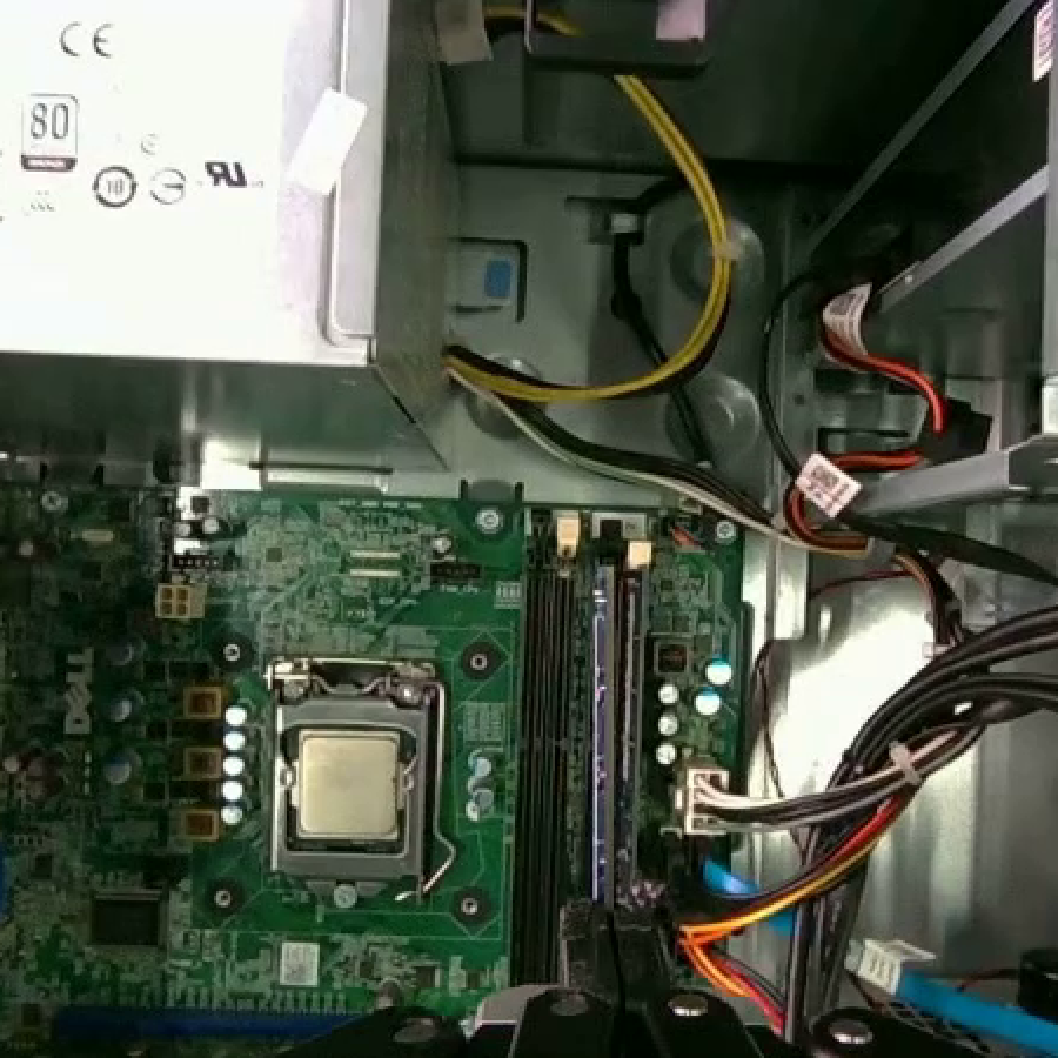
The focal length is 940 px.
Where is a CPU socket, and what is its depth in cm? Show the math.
Pixel: (356, 722)
Opposite edges: (358, 661), (358, 885)
Size in pixels = 885 - 661 = 224 px
Physical size ~ 6.7 cm
Distance from the camera = focal length * physical size / size in pixels = 940 * 6.7 / 224 = 28.1 cm
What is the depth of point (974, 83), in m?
0.187
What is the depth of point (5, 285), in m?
0.143
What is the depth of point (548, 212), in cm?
29.9
